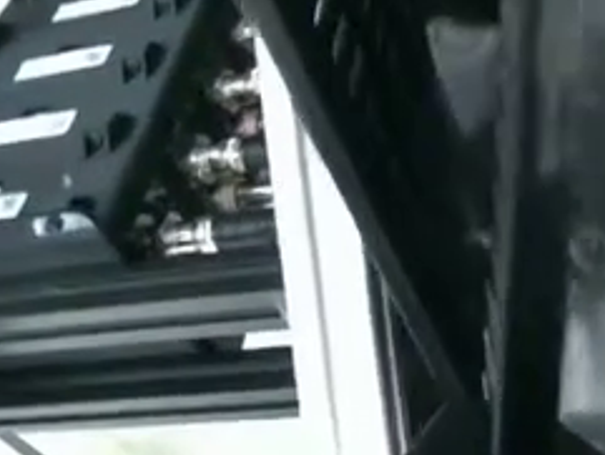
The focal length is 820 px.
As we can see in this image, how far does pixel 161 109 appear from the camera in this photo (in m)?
0.322

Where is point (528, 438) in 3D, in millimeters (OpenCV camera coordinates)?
(23, 22, 81)

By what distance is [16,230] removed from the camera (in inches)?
11.55

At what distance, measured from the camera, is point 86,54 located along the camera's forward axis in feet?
1.188

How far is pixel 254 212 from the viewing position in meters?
0.298

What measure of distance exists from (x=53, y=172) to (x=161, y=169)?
0.037m

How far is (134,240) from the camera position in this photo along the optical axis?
0.290 meters

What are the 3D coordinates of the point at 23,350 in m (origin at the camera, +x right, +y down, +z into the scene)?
(-0.104, 0.047, 0.323)

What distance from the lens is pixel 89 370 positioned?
13.65 inches

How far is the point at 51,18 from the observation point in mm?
399

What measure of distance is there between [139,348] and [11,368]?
63 mm

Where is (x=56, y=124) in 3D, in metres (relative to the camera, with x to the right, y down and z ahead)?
(-0.092, -0.038, 0.329)

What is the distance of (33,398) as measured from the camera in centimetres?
35.9

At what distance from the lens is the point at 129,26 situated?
0.370 meters
